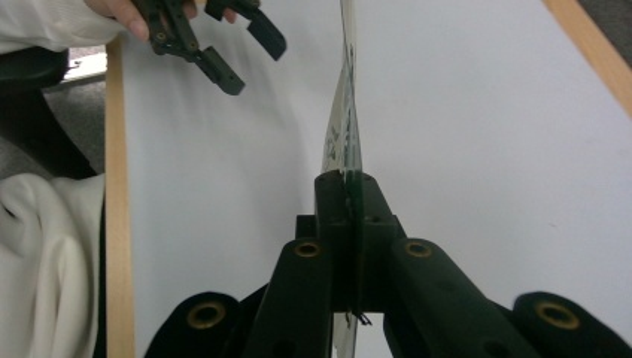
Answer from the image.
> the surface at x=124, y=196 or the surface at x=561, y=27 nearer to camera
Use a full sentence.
Of the surface at x=124, y=196 and the surface at x=561, y=27, the shallower in depth is the surface at x=124, y=196.
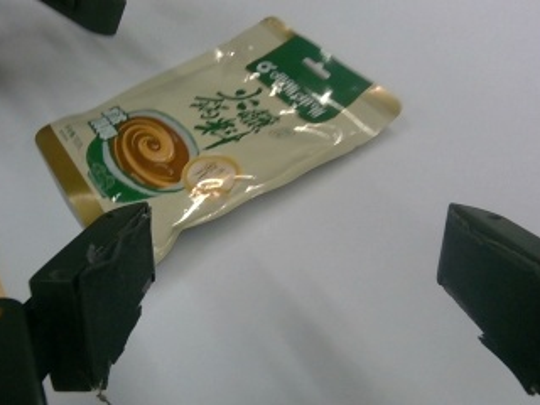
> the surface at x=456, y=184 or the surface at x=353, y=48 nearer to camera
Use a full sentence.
Of the surface at x=456, y=184 and the surface at x=353, y=48, the shallower in depth is the surface at x=456, y=184.
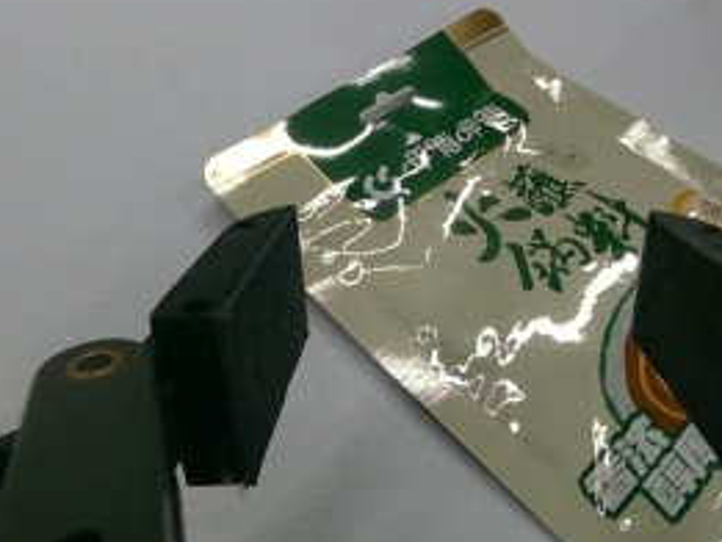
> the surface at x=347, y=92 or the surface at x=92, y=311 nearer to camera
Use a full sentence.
Of the surface at x=347, y=92 and the surface at x=92, y=311, the shallower in depth is the surface at x=92, y=311.
